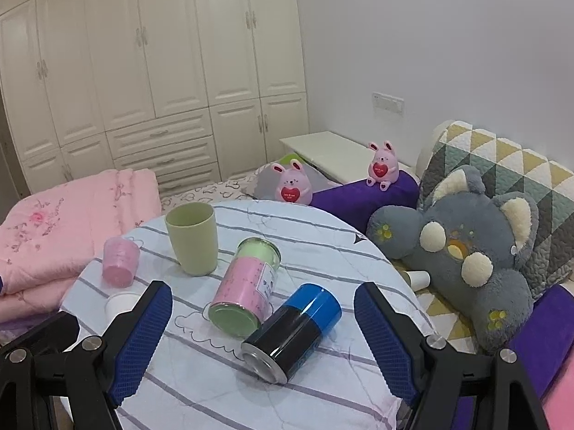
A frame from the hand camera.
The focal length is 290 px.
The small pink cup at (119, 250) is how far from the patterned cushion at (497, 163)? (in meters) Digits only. 1.032
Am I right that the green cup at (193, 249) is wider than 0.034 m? Yes
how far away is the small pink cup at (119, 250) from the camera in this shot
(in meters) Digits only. 0.433
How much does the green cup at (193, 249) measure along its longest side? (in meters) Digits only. 0.118
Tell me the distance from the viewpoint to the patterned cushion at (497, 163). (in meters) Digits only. 0.657
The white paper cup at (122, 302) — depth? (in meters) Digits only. 0.314
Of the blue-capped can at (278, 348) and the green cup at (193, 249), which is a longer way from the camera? green cup
